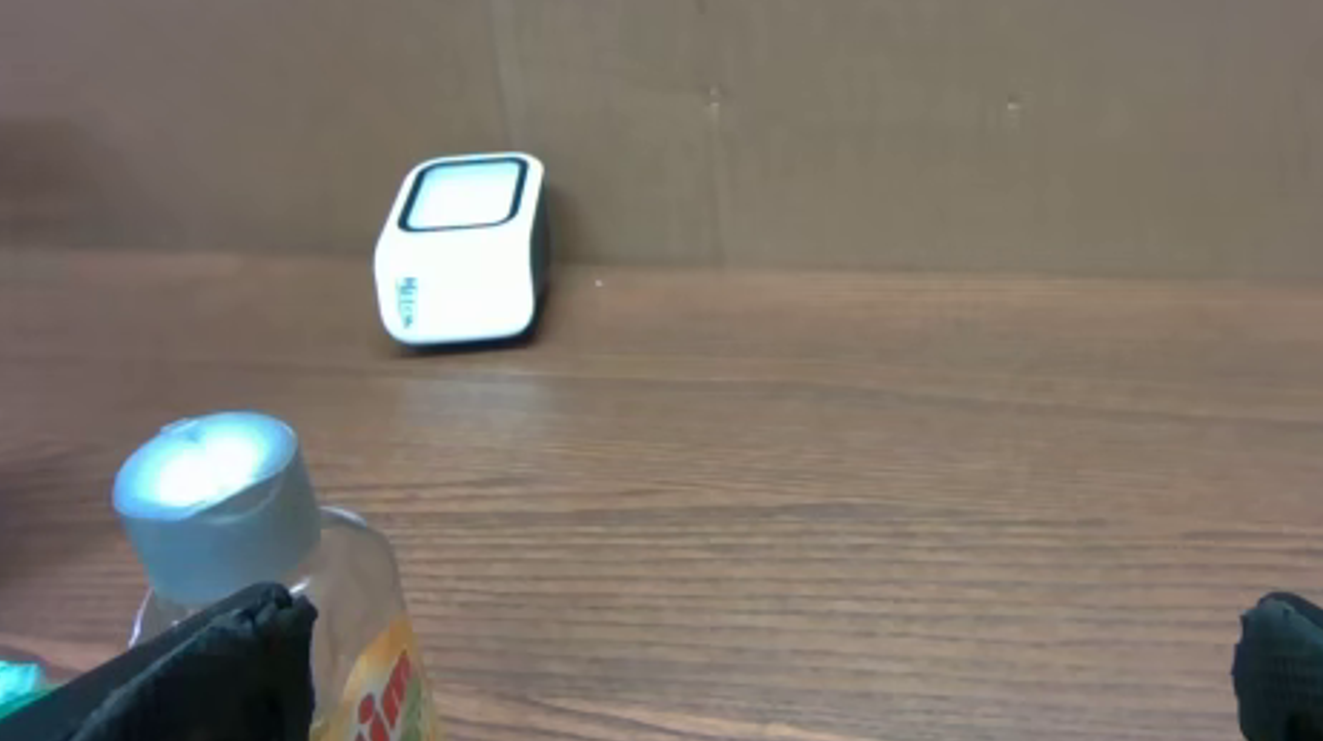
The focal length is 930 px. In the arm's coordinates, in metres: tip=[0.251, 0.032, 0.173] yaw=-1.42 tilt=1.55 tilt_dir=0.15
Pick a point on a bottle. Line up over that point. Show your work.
Bottle: pixel (224, 519)
Going straight down, the gripper lands: below the picture
Gap right in the picture: about -0.104 m
Gap up in the picture: about 0.060 m
Picture right, in the arm's axes = (cos(yaw), sin(yaw)) = (cos(-1.42), sin(-1.42)) = (0.150, -0.989)
Picture up, in the arm's axes = (-sin(yaw), cos(yaw)) = (0.989, 0.150)
Move = gap right * picture right + gap up * picture up = -0.104 * (0.150, -0.989) + 0.060 * (0.989, 0.150) = (0.044, 0.112) m
Goal = tip + move = (0.251, 0.032) + (0.044, 0.112) = (0.295, 0.144) m
Distance to move = sqrt(0.044^2 + 0.112^2) = 0.120 m
Already lined up (within 0.02 m)? 0.120 >= 0.02, so no
